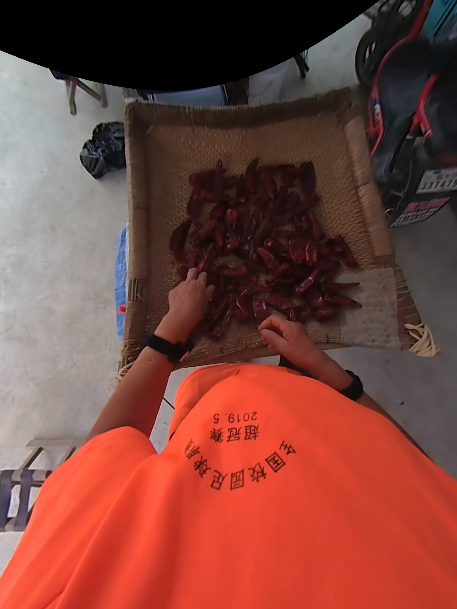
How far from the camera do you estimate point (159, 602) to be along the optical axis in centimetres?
10.6

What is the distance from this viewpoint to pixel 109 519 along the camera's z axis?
136 millimetres

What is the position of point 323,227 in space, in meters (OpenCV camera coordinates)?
(0.259, -0.211, 0.557)

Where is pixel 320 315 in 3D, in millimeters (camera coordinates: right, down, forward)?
(212, 25, 471)

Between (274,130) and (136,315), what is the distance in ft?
1.954

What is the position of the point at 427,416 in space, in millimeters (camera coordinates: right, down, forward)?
(1166, 657, 1197)

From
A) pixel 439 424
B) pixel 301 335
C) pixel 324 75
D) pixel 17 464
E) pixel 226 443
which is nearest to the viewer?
pixel 226 443

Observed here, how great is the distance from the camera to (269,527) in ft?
0.411

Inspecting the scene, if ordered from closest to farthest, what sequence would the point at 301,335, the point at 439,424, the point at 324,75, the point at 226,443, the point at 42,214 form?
the point at 226,443, the point at 301,335, the point at 439,424, the point at 42,214, the point at 324,75

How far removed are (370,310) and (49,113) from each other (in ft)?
8.076

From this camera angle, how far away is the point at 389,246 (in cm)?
47.6

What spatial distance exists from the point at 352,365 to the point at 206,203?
1228 millimetres

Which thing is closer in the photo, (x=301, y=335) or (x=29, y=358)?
(x=301, y=335)

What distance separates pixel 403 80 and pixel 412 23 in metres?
0.342

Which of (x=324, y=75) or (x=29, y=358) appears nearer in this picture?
(x=29, y=358)

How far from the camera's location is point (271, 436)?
0.185 m

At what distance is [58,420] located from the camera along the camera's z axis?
1083mm

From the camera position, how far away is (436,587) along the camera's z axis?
10.5 cm

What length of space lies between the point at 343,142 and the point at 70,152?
1814 millimetres

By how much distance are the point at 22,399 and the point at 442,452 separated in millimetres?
2460

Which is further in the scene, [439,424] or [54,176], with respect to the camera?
[54,176]

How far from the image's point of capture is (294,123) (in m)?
0.541

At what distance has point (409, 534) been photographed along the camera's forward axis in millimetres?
127
